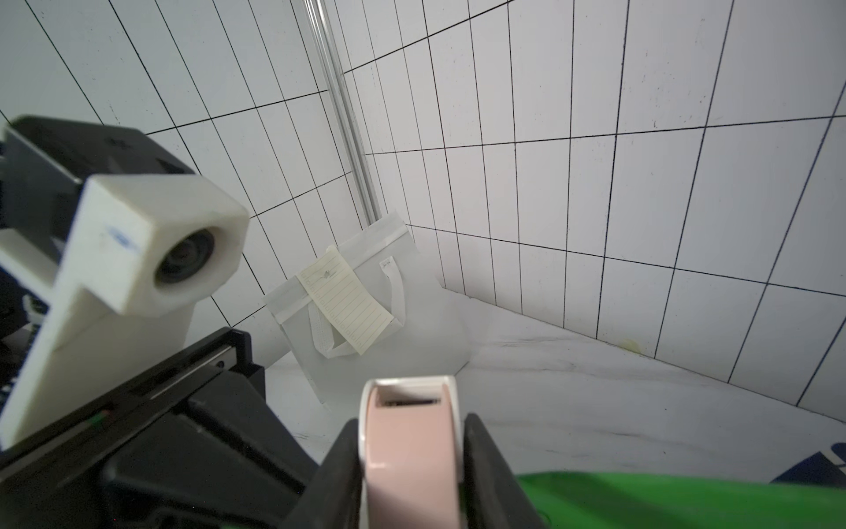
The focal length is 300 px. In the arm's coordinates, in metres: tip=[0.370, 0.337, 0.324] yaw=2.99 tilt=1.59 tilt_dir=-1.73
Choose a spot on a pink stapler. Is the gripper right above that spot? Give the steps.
Pink stapler: pixel (410, 439)
Where the gripper would land: (412, 433)
Error right in the image ≈ 0.002 m
Error up in the image ≈ -0.011 m
Image right, in the arm's axes = (cos(yaw), sin(yaw)) = (cos(2.99), sin(2.99)) = (-0.989, 0.151)
Image up, in the arm's axes = (-sin(yaw), cos(yaw)) = (-0.151, -0.989)
Move = error right × image right + error up × image up = 0.002 × (-0.989, 0.151) + (-0.011) × (-0.151, -0.989) = (0.000, 0.011) m
New position = tip + move = (0.370, 0.337) + (0.000, 0.011) = (0.370, 0.348) m
Distance to move = √(0.000² + 0.011²) = 0.011 m
Lined up (within 0.02 m)? 0.011 < 0.02, so yes
